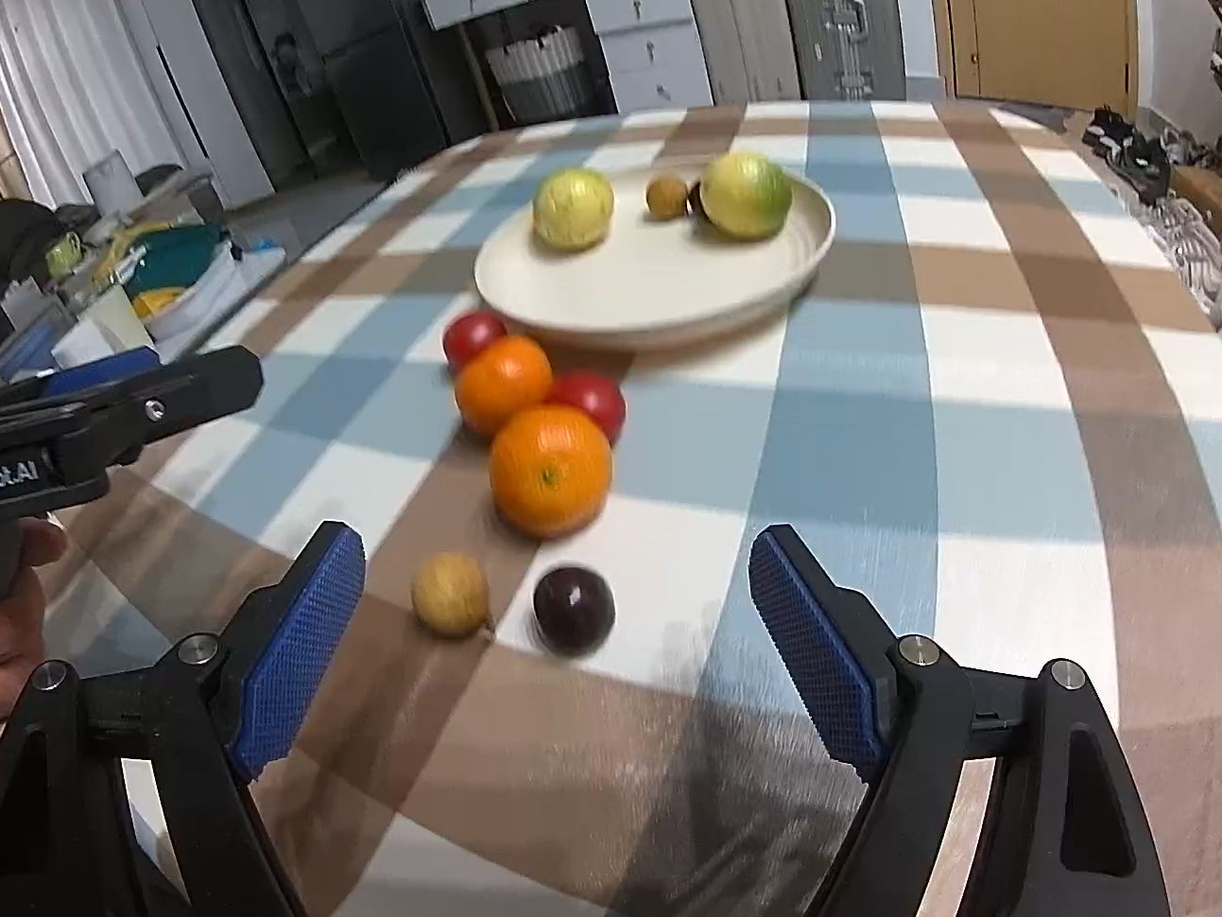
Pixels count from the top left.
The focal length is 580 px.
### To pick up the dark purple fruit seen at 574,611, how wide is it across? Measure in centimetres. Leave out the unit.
2

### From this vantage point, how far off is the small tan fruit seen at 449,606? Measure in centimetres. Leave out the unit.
16

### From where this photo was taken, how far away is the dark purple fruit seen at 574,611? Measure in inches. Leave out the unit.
6

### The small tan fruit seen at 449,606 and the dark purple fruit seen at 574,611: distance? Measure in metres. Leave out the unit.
0.04

